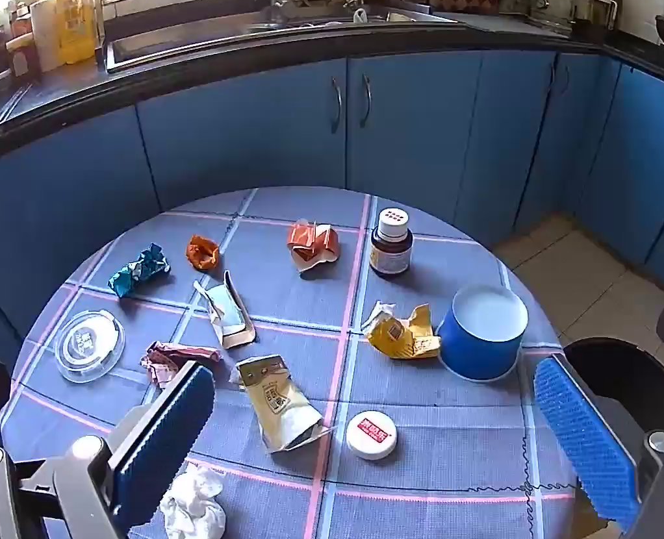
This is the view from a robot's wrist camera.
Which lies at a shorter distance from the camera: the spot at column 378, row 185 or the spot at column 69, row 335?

the spot at column 69, row 335

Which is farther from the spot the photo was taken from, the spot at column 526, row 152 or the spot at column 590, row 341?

the spot at column 526, row 152

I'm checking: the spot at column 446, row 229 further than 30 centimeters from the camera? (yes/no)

yes

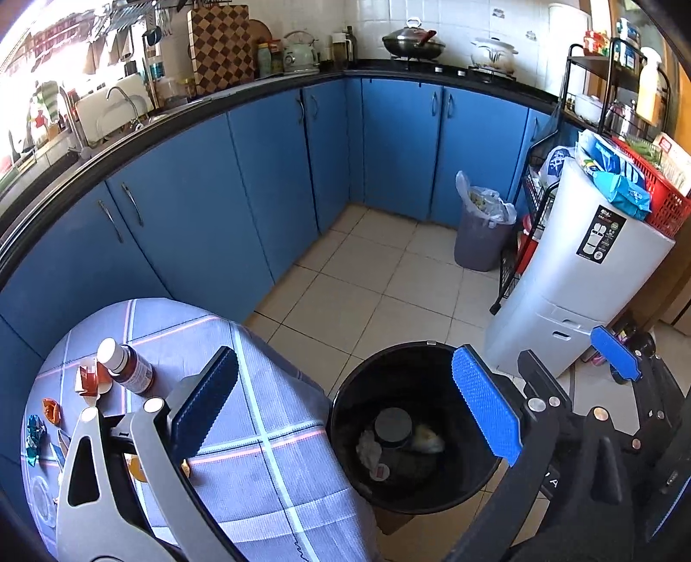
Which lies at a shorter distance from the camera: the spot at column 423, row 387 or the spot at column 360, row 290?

the spot at column 423, row 387

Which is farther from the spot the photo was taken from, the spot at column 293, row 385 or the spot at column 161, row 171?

the spot at column 161, row 171

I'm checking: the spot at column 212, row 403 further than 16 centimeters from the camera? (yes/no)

no

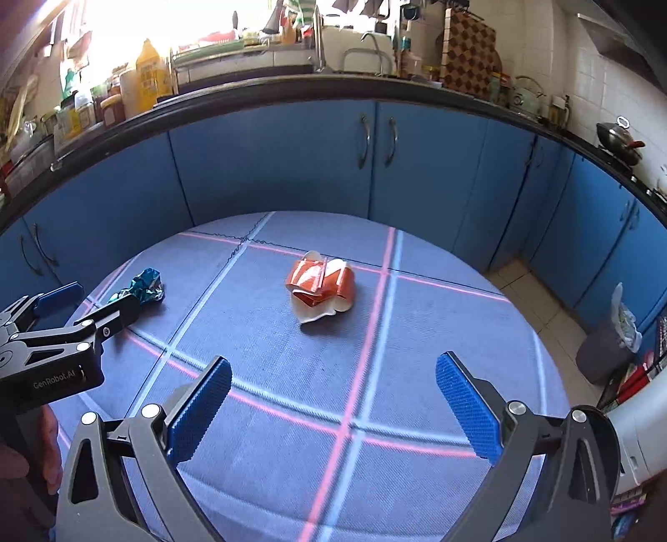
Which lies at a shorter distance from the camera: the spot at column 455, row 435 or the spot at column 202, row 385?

the spot at column 202, row 385

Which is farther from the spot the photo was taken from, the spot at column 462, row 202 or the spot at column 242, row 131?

the spot at column 462, row 202

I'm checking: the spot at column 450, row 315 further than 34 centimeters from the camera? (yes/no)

no

